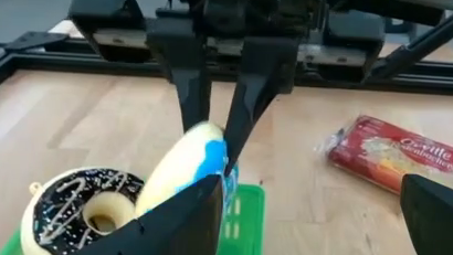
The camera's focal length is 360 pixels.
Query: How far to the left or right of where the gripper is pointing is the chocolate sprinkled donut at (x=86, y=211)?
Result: About 123 mm to the left, I think.
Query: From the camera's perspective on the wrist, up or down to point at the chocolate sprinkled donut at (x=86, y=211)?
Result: Move down in the image.
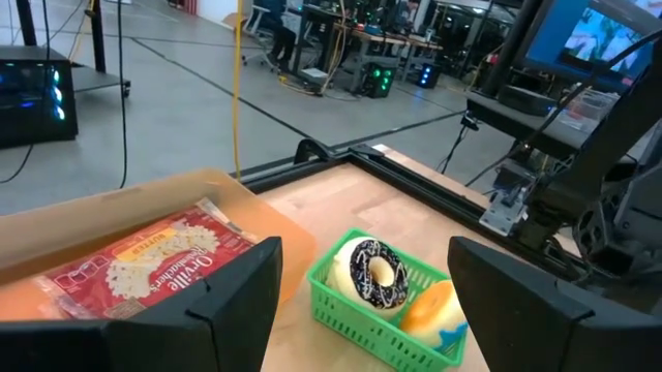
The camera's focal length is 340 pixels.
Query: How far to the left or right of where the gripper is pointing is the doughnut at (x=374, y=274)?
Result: About 29 mm to the right, I think.
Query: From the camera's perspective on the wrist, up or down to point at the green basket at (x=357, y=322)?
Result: Move down in the image.
